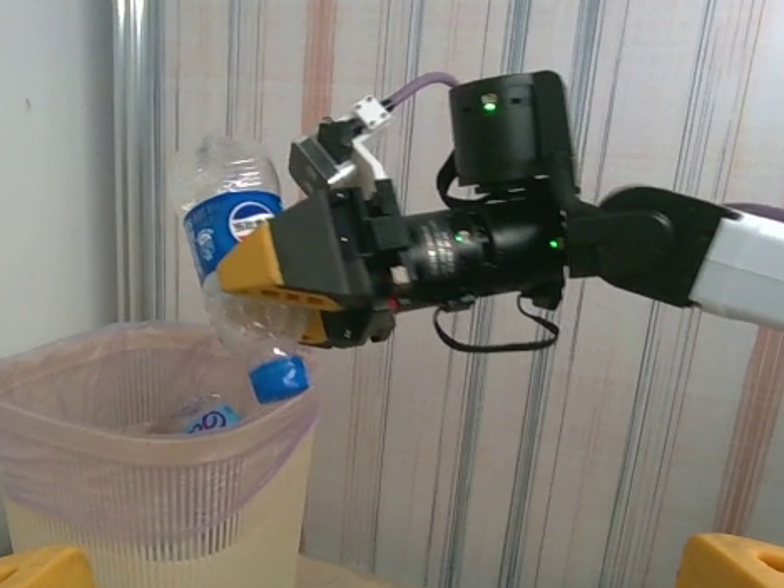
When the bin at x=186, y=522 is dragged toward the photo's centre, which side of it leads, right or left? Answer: right
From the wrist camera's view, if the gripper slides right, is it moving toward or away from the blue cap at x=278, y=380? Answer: away from
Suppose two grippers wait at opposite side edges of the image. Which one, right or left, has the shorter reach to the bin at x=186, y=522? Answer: left
